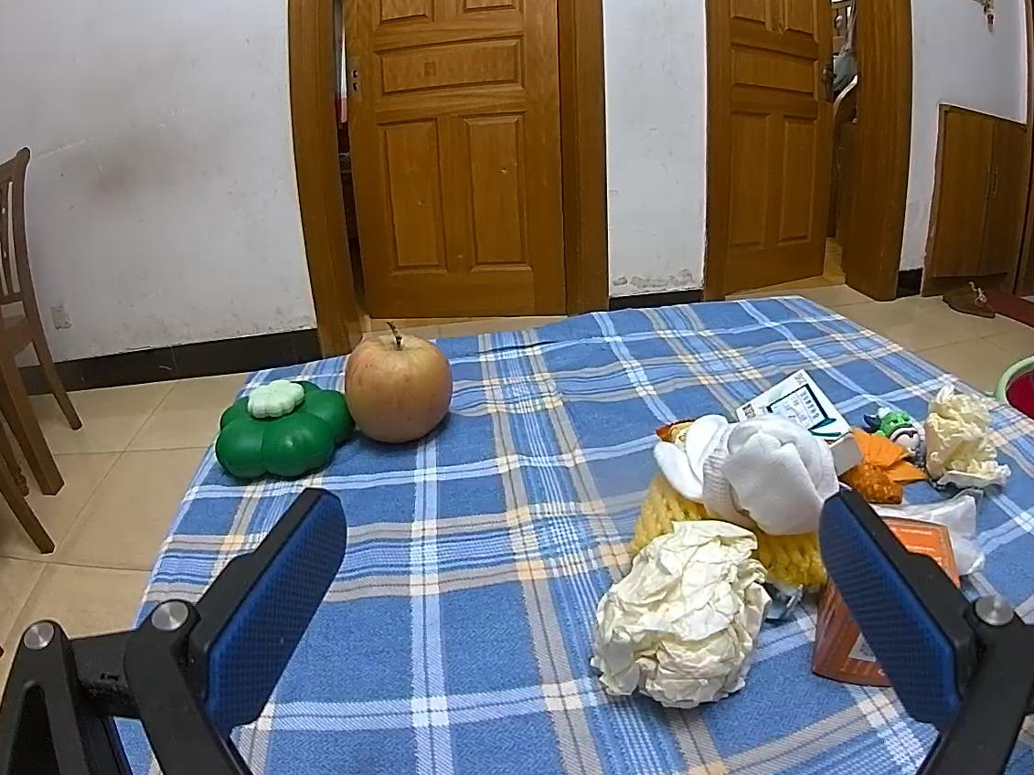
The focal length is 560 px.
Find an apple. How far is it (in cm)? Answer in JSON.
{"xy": [398, 376], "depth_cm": 30.7}
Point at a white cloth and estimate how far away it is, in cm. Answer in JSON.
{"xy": [676, 628], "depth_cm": 14.8}
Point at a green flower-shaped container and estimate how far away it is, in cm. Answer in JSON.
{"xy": [301, 442], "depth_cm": 28.6}
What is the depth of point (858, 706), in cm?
14.7
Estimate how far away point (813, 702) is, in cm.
15.3
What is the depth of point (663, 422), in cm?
34.0
